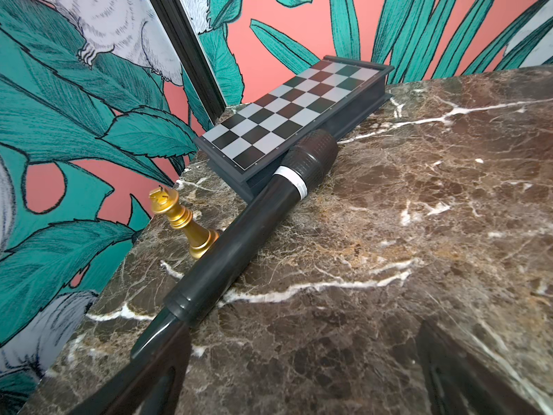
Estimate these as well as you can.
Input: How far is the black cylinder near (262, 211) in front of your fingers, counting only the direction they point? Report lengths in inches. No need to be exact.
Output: about 4in
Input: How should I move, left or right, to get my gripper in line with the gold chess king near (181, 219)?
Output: left
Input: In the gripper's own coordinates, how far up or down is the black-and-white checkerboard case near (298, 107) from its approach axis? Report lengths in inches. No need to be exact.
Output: 2in up
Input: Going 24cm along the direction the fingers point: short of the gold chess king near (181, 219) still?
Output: no
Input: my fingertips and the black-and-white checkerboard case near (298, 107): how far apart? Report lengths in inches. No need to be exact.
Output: about 10in
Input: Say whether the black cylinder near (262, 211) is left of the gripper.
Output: yes
